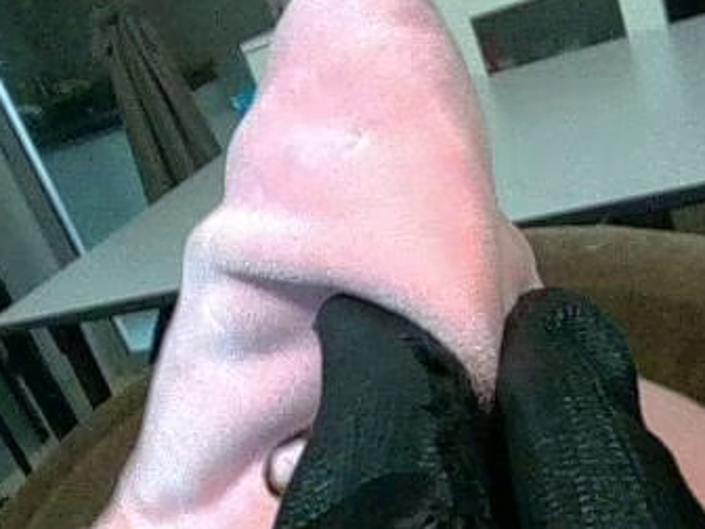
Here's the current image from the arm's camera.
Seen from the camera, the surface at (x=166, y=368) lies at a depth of 12.3cm.
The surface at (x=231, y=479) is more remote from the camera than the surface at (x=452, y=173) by 2.1cm.
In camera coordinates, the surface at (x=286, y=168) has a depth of 10.5cm.
